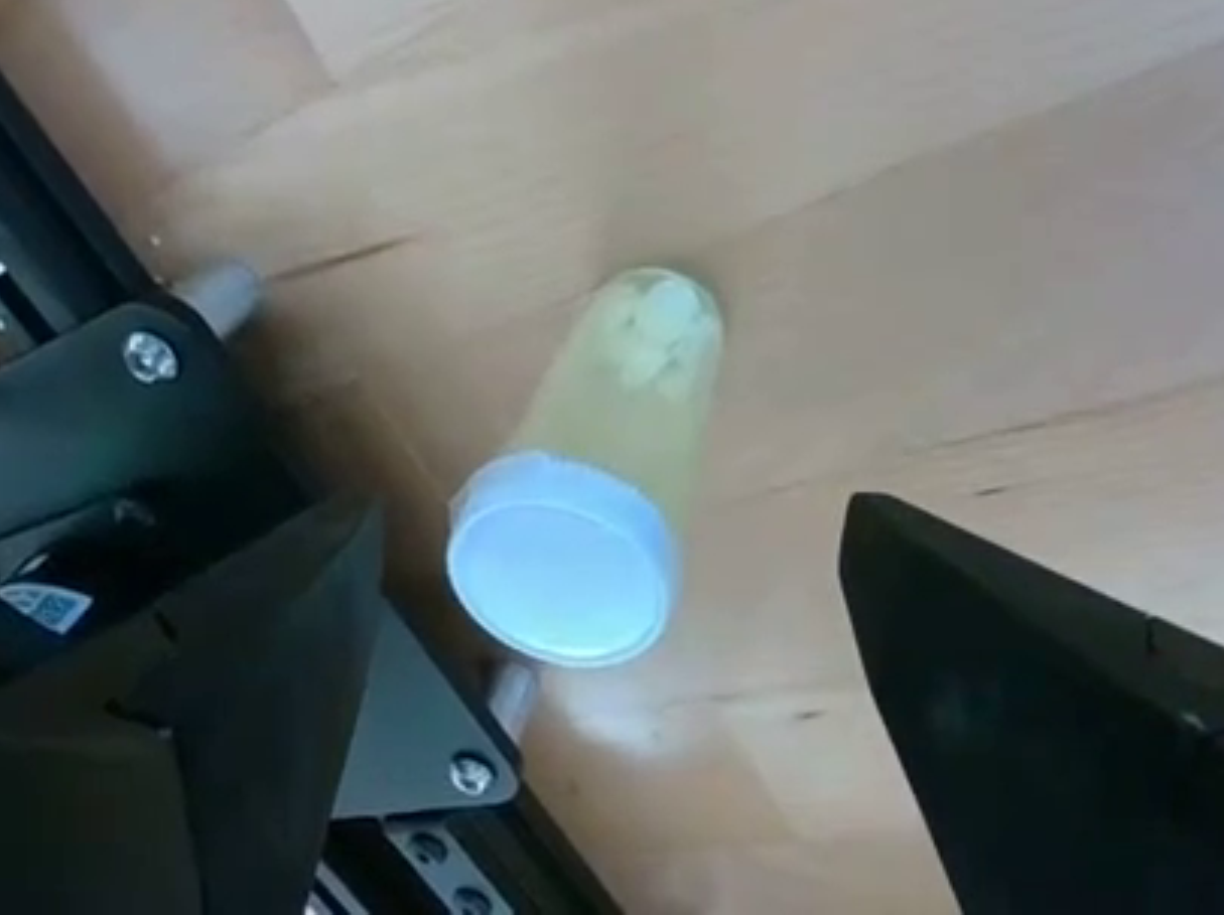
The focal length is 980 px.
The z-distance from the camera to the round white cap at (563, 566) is 114 millimeters.
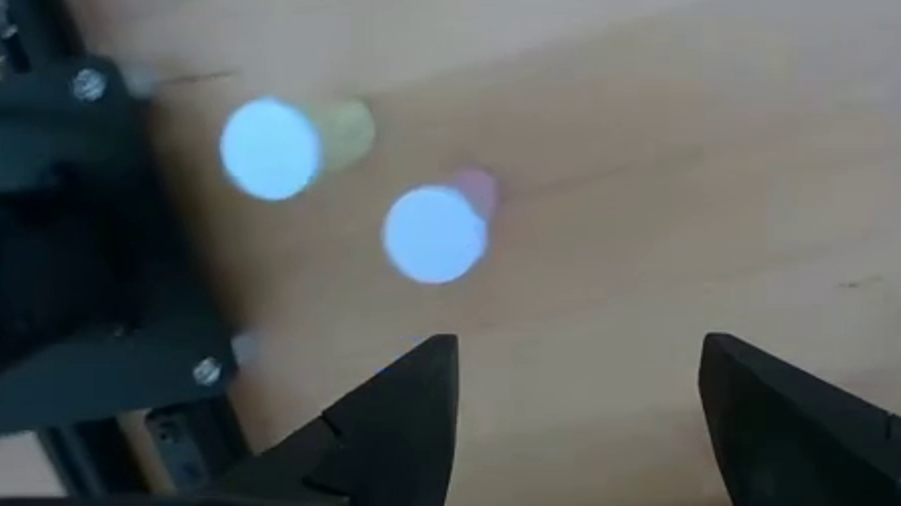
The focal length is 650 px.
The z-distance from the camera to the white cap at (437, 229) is 179 millimeters.
